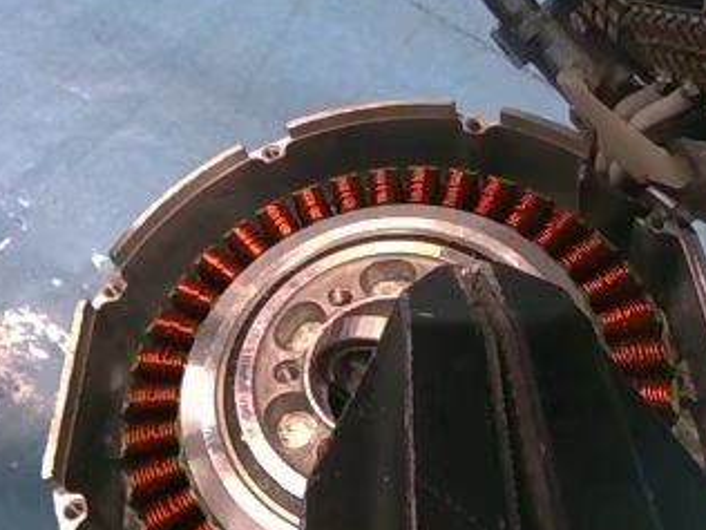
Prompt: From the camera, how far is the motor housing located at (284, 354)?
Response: 13.1 cm

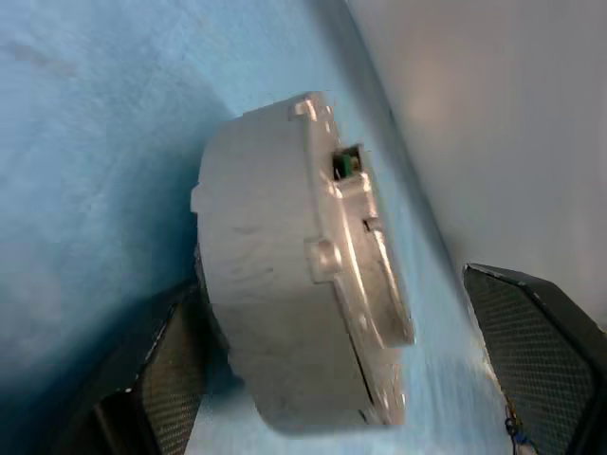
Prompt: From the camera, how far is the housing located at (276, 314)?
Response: 7.5 cm

